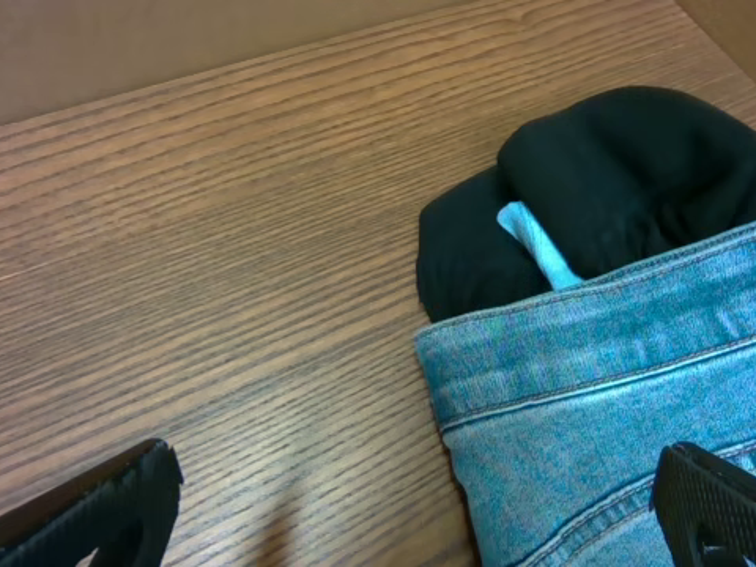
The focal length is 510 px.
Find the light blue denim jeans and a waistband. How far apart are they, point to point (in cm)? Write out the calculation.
Light blue denim jeans: pixel (737, 347), depth ~ 17.5 cm
Waistband: pixel (712, 296), depth ~ 18.0 cm
Gap in the image plane ~ 1.8 cm
Depth gap = 18.0 - 17.5 = 0.5 cm
Distance = sqrt(gap in the image plane**2 + depth gap**2) = sqrt(1.8**2 + 0.5**2) = 1.9 cm
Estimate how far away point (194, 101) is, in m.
0.26
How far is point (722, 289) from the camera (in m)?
0.18
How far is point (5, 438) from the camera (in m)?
0.18
